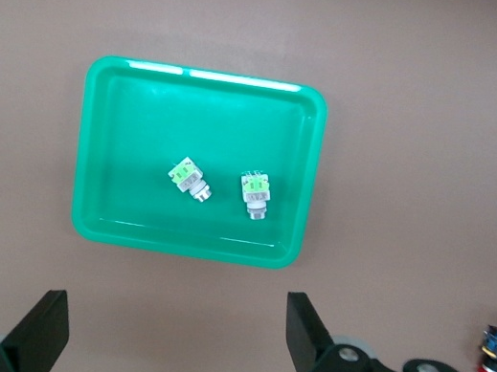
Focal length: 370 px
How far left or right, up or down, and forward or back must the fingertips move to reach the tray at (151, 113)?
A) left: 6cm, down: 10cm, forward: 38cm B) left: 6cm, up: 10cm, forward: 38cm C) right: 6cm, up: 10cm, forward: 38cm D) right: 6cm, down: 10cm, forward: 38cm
B) left: 6cm, up: 10cm, forward: 38cm
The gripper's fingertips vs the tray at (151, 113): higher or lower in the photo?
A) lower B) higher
A) lower
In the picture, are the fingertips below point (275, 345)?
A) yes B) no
B) no
